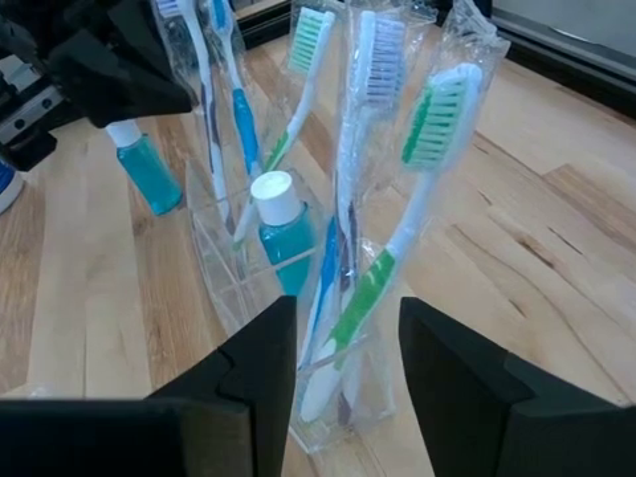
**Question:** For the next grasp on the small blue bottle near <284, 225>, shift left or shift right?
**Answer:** left

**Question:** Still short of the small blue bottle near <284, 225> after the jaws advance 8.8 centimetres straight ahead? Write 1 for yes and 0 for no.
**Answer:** 1

